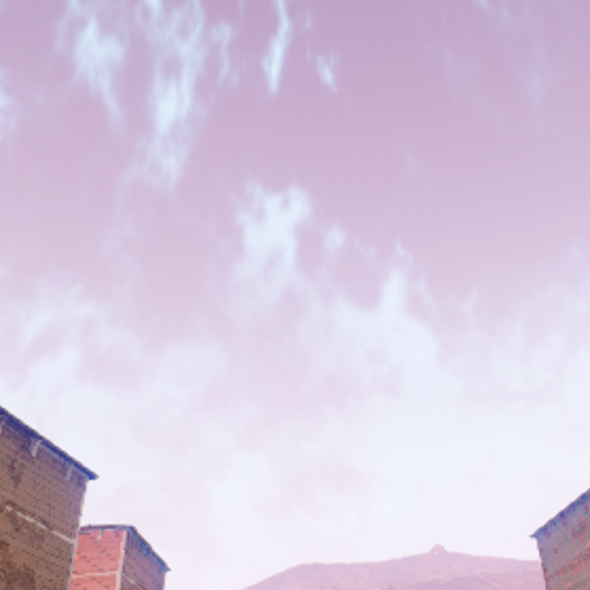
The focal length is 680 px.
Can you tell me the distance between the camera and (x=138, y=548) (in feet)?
116

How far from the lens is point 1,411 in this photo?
1867 cm

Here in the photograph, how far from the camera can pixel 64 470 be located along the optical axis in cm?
2130

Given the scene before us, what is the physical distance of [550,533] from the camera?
94.1 feet

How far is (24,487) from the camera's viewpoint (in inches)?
763

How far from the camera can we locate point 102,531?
33.7 metres

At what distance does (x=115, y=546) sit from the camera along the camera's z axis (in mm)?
33268
